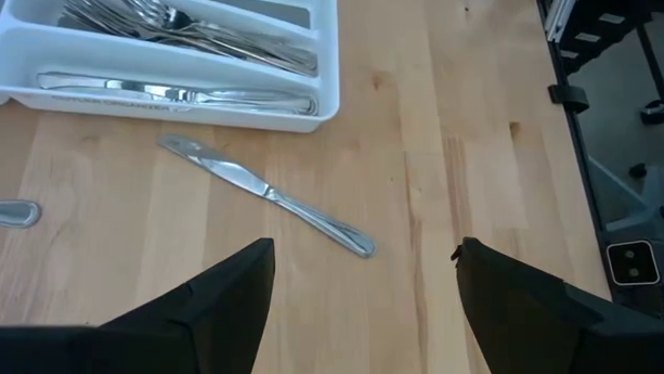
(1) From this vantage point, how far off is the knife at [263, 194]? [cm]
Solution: 31.5 cm
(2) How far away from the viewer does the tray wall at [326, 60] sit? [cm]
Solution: 34.2 cm
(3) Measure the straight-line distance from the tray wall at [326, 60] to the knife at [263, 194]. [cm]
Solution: 14.4 cm
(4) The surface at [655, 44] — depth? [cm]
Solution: 197.8 cm
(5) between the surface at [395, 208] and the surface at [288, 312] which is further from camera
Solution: the surface at [395, 208]
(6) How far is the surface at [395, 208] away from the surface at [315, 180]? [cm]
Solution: 8.3 cm
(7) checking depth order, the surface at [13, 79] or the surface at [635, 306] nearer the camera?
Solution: the surface at [13, 79]
